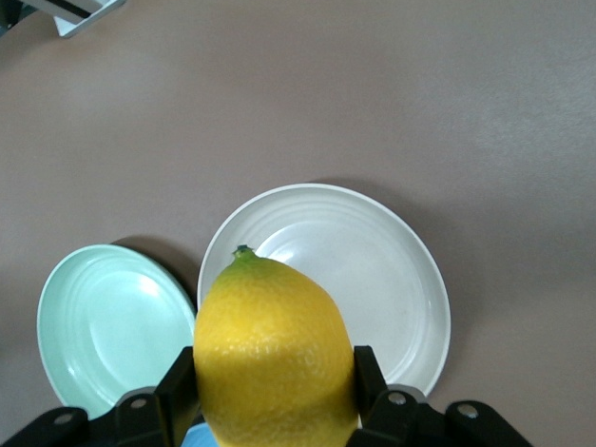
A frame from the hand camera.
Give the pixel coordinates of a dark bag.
This image doesn't seem to have a dark bag in it.

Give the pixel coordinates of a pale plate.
377,272

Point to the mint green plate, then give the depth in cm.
105,323, 37.7 cm

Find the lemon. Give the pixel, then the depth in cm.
274,351, 12.3 cm

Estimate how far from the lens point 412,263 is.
It's about 26.3 cm away.

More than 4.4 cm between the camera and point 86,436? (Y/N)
Y.

